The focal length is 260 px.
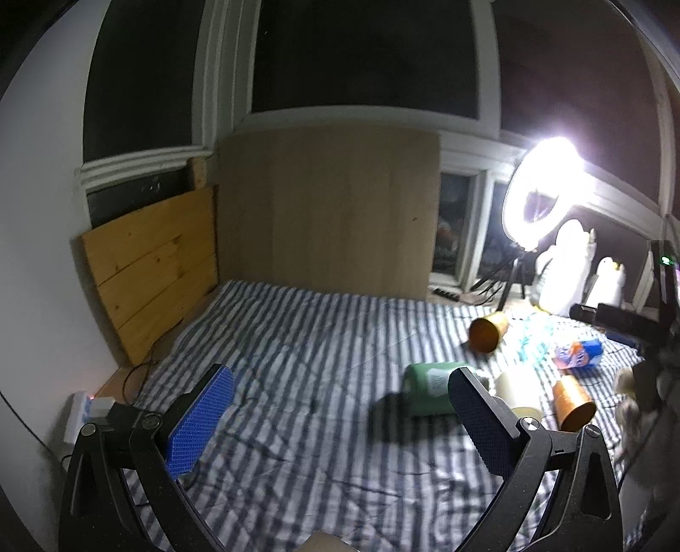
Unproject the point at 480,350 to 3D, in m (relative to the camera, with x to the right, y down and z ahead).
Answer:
(0.287, 0.127, 0.469)

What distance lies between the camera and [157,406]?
12.63 inches

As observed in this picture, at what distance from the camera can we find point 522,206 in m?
0.429

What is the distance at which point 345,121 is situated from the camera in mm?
557

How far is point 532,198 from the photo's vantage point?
489mm

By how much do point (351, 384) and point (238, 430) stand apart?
19.3cm

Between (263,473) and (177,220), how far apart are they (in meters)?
0.556

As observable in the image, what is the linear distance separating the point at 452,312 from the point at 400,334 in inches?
6.36

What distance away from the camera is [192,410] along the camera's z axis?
0.239 feet

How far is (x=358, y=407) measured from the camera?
36.4 cm

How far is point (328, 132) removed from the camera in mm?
553

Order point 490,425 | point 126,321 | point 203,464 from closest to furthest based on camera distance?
point 490,425, point 203,464, point 126,321

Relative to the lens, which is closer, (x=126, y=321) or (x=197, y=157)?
(x=126, y=321)

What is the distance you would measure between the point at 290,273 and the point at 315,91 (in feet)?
1.661

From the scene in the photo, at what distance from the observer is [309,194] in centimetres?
60.7

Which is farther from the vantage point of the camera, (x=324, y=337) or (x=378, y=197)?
(x=378, y=197)

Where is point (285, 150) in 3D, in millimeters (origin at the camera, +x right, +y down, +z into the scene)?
(-138, -349, 584)

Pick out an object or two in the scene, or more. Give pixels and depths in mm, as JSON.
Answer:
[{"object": "white cup", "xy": [516, 391], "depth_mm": 295}]
